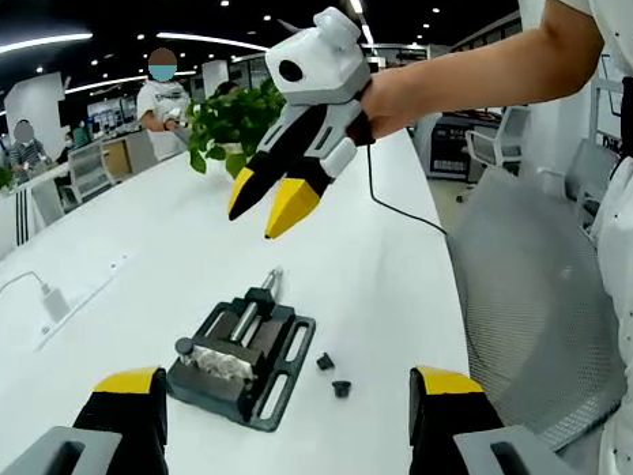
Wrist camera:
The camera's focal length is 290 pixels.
**Question:** Need depth of the spot at (x=425, y=374) from the camera. [meters] Number only.
**Answer:** 0.096

**Question:** how much deeper in the frame is the spot at (x=409, y=154) than the spot at (x=176, y=445)
[meters] Number only.
**Answer:** 0.885

**Question:** Tell me the distance from the viewpoint to the spot at (x=191, y=403). [meters] Number only.
**Answer:** 0.233

